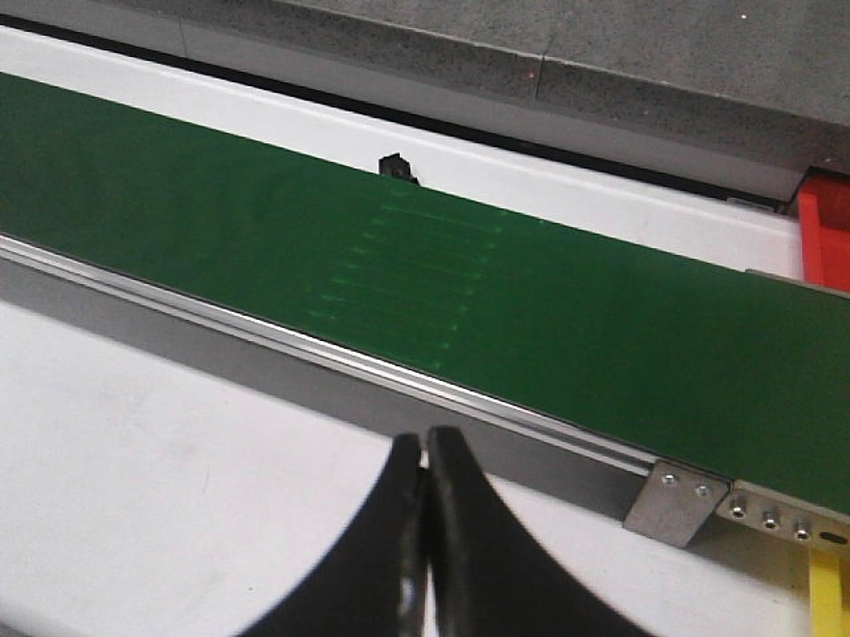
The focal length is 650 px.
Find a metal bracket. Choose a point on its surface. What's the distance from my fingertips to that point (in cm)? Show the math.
Where the fingertips would meet: pixel (437, 482), depth ≈ 11.7 cm
Metal bracket: pixel (680, 496), depth ≈ 31.9 cm
Ahead = object depth - fingertip depth = 31.9 - 11.7 = 20.2 cm
Right of the fingertips ≈ 12.3 cm
Down from the fingertips ≈ 6.2 cm
Total distance = √(ahead² + right² + down²) = √(20.2² + 12.3² + 6.2²) = 24.4 cm
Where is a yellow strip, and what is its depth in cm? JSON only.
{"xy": [825, 567], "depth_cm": 31.5}
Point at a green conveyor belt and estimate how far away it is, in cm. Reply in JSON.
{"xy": [707, 365], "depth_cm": 34.7}
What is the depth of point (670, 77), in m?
0.507
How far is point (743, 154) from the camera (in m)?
0.518
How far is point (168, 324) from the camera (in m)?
0.415
